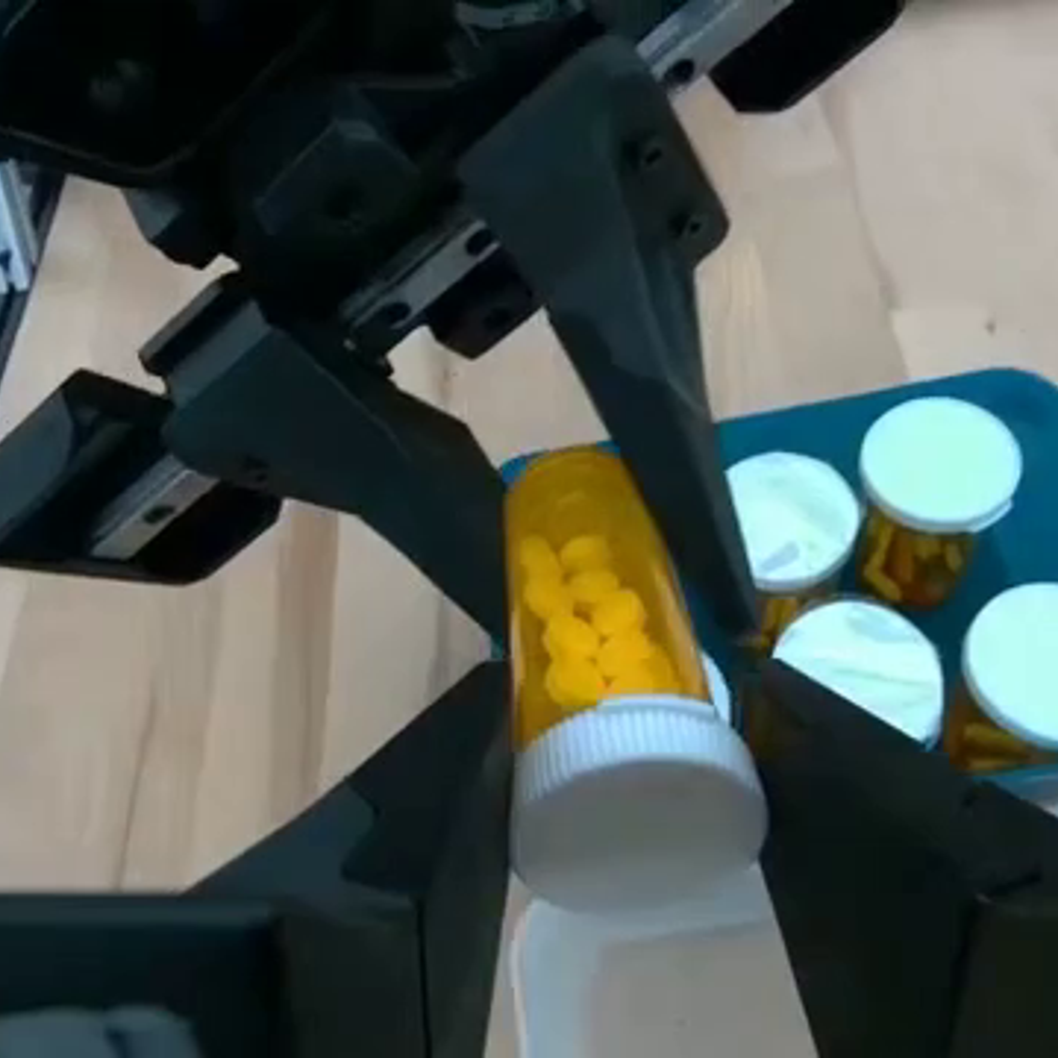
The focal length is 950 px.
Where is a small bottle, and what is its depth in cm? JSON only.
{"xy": [941, 454], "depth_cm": 28.2}
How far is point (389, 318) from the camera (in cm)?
16.6
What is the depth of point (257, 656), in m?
0.37
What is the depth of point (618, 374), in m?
0.13
